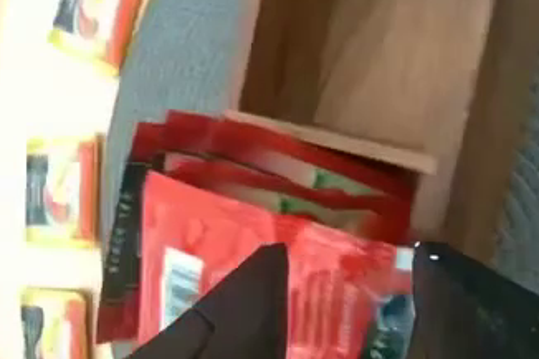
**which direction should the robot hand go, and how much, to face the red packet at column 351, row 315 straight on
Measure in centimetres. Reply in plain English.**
Just 0.3cm to the right and 2.1cm down.

